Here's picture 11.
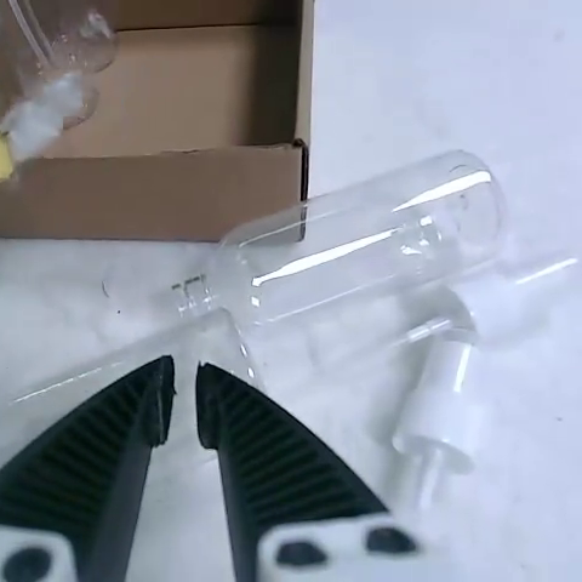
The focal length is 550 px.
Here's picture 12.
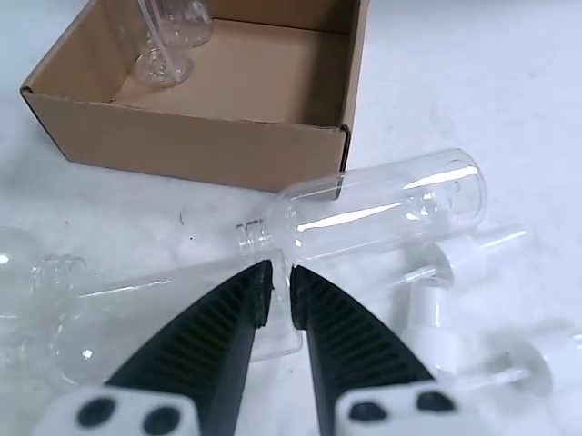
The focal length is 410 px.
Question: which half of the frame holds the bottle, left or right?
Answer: Right.

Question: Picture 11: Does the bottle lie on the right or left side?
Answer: Right.

